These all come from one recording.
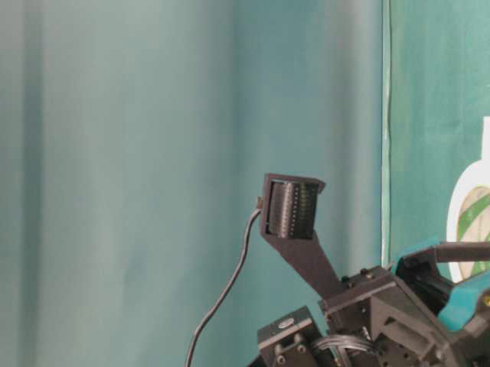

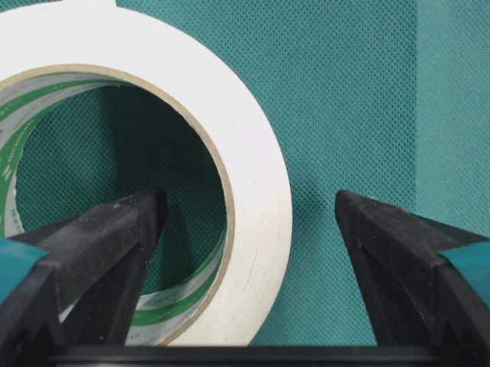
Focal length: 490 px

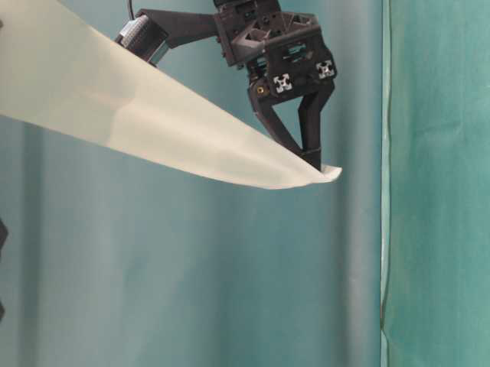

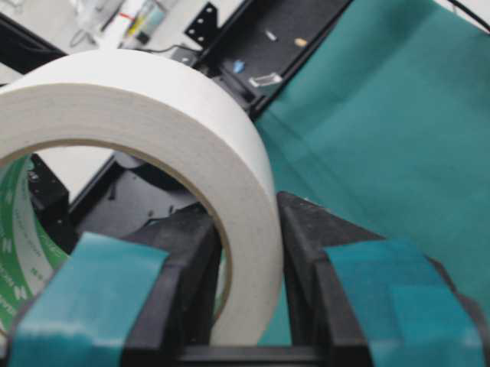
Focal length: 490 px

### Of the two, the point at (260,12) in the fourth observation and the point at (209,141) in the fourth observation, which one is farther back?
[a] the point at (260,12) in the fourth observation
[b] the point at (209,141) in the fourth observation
[a] the point at (260,12) in the fourth observation

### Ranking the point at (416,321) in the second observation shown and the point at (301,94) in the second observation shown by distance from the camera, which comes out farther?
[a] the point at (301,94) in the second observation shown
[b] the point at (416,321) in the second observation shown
[a] the point at (301,94) in the second observation shown

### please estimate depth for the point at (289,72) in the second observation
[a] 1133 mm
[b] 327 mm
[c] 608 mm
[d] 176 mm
[d] 176 mm

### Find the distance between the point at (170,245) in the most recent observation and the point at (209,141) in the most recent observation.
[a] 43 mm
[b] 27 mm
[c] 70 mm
[b] 27 mm

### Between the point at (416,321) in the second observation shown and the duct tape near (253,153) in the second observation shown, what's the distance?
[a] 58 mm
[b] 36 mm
[a] 58 mm

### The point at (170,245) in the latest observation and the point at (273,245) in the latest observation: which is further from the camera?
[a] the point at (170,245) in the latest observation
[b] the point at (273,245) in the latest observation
[b] the point at (273,245) in the latest observation

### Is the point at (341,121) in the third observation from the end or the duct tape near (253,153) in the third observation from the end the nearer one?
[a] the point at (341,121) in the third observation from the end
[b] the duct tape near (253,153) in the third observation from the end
[b] the duct tape near (253,153) in the third observation from the end

